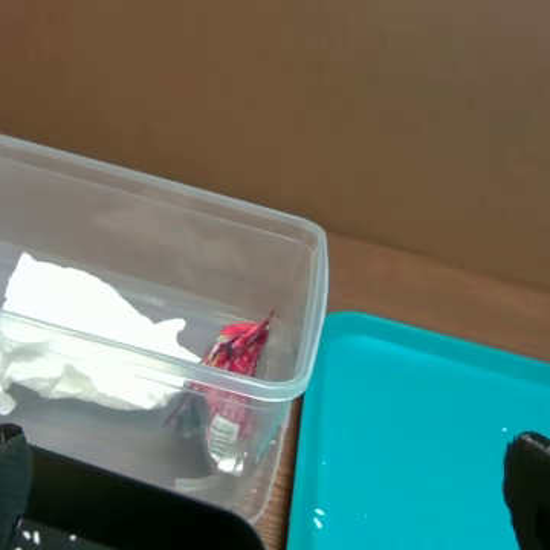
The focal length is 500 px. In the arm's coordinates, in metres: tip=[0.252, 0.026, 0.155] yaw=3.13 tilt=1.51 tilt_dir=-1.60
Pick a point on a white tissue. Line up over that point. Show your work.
White tissue: at (74, 307)
Spot straight below the gripper: below the image
Offset right in the image ≈ -0.096 m
Offset up in the image ≈ 0.198 m
Image right, in the arm's axes = (cos(yaw), sin(yaw)) = (cos(3.13), sin(3.13)) = (-1.000, 0.012)
Image up, in the arm's axes = (-sin(yaw), cos(yaw)) = (-0.012, -1.000)
Move = offset right × image right + offset up × image up = -0.096 × (-1.000, 0.012) + 0.198 × (-0.012, -1.000) = (0.094, -0.199) m
Target = tip + move = (0.252, 0.026) + (0.094, -0.199) = (0.346, -0.173) m
Length of the move = √(0.094² + (-0.199)²) = 0.220 m
Already lined up (within 0.02 m)? 0.220 ≥ 0.02, so no
